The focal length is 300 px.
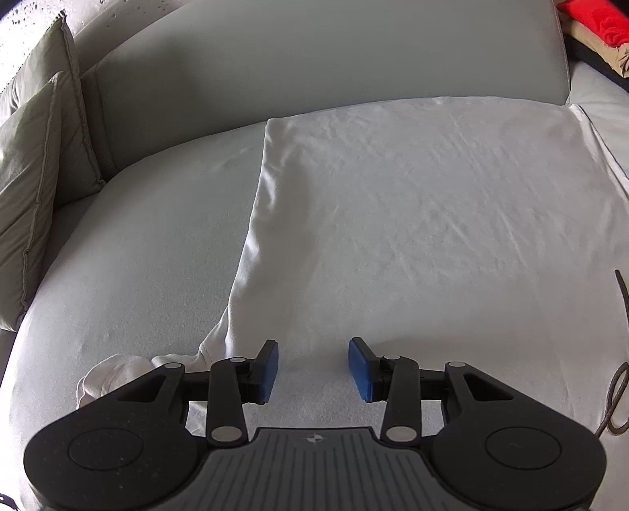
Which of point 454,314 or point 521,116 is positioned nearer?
point 454,314

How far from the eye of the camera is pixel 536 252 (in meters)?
0.166

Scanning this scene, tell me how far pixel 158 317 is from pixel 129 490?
0.631ft

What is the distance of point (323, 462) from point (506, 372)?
4.98 inches

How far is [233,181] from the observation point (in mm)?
299

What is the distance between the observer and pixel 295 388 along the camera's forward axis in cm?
14.7

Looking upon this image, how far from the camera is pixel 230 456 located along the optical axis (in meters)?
0.049

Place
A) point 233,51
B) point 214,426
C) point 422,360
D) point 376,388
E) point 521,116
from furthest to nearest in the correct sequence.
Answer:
point 233,51
point 521,116
point 422,360
point 376,388
point 214,426

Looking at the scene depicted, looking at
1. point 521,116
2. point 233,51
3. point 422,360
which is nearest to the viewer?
point 422,360

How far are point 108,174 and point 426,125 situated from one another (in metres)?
0.606

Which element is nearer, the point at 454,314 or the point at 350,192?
the point at 454,314

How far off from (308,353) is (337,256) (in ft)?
0.236

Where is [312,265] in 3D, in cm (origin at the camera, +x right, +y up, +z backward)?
(-0.1, -0.7, -20.4)

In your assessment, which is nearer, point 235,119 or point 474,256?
point 474,256

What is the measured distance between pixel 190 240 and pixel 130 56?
457 mm

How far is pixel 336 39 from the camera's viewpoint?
336 millimetres

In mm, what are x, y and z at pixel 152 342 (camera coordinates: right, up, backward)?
(-119, -63, -188)

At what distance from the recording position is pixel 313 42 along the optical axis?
0.343m

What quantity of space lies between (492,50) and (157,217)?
1.628ft

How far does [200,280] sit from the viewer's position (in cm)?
21.9

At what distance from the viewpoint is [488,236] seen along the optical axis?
0.607 feet

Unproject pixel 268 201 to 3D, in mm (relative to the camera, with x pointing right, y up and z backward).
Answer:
(-41, 48, -259)

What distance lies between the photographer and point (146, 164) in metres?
0.428
